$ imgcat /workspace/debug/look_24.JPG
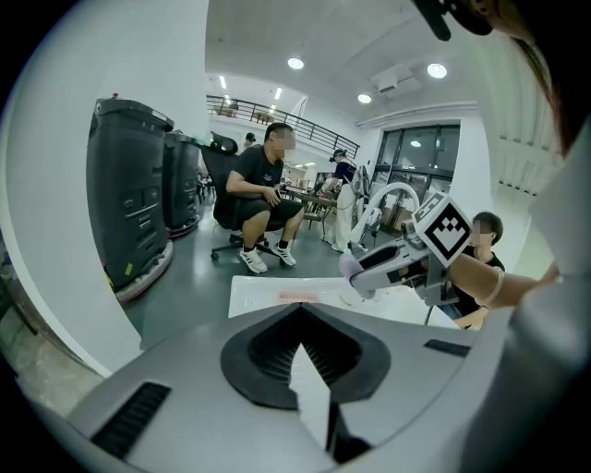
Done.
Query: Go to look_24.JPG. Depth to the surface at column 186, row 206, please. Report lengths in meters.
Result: 1.24 m
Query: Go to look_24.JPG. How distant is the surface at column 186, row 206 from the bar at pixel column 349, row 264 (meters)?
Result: 1.66 m
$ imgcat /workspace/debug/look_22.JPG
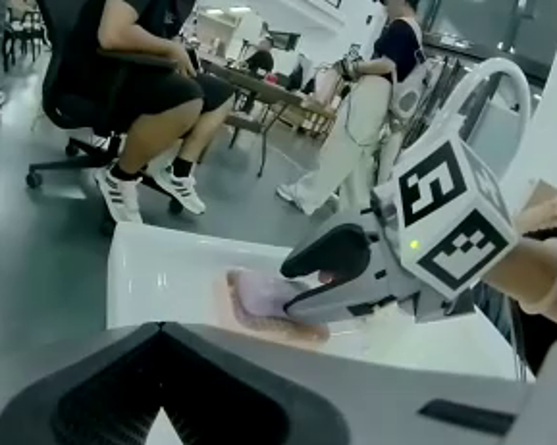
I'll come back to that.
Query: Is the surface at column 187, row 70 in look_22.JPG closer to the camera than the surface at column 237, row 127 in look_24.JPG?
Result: yep
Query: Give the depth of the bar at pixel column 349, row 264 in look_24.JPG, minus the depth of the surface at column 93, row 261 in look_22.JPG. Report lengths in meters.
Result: -0.57 m
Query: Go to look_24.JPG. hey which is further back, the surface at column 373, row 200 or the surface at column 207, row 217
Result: the surface at column 207, row 217
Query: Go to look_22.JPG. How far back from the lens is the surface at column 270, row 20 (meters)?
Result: 5.22 m
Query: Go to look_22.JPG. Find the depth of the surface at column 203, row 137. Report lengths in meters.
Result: 1.08 m
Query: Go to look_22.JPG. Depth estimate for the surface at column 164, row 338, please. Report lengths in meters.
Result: 0.10 m
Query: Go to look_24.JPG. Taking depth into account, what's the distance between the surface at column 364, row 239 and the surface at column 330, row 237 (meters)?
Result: 1.12 m
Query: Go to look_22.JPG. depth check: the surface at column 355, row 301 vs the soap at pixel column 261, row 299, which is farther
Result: the soap at pixel column 261, row 299
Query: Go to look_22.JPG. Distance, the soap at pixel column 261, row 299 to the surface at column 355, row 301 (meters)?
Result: 0.09 m
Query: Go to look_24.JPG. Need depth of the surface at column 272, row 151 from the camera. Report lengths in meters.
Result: 0.89 m
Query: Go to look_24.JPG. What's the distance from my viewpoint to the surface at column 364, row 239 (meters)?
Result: 2.89 m
